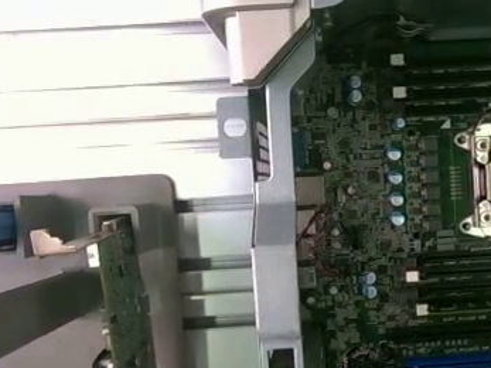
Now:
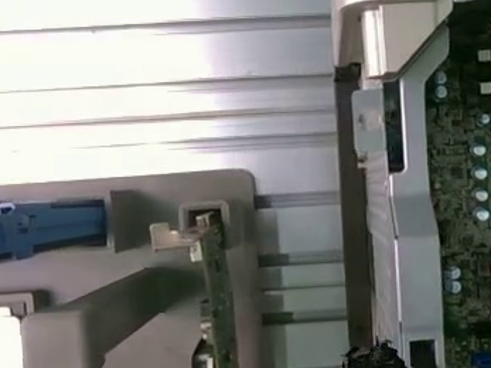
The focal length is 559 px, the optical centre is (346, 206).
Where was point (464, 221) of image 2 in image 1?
[381, 226]
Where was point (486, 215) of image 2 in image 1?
[401, 220]
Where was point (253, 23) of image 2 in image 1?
[173, 27]
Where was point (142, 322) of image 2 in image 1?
[49, 327]
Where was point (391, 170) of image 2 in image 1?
[257, 177]
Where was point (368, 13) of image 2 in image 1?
[228, 20]
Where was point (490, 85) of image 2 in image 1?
[403, 89]
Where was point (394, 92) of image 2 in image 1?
[262, 99]
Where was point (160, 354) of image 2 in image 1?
[80, 358]
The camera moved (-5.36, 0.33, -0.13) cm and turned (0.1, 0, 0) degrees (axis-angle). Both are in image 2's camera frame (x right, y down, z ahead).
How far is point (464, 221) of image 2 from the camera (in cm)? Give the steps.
In image 1: (381, 226)
Lens distortion: small
Without the rotation = (381, 226) rotated by (-0.1, 0, 0) degrees = (381, 227)
Disparity in x = 381 − 464 = -83 px
Pixels from centre = 381 − 346 = 35 px
Depth = (focal length × move right − pixels from centre × move ahead) ÷ disparity = (559 × (-5.36) − 35 × (-0.13)) ÷ (-83) = (-2996.24 − (-4.55)) ÷ (-83) = -2991.69 ÷ (-83) = 36.0 cm
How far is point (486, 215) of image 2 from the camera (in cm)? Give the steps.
In image 1: (401, 220)
Lens distortion: small
Without the rotation = (401, 220) rotated by (-0.1, 0, 0) degrees = (401, 221)
Disparity in x = 401 − 486 = -85 px
Pixels from centre = 401 − 346 = 55 px
Depth = (focal length × move right − pixels from centre × move ahead) ÷ disparity = (559 × (-5.36) − 55 × (-0.13)) ÷ (-85) = (-2996.24 − (-7.15)) ÷ (-85) = -2989.09 ÷ (-85) = 35.2 cm
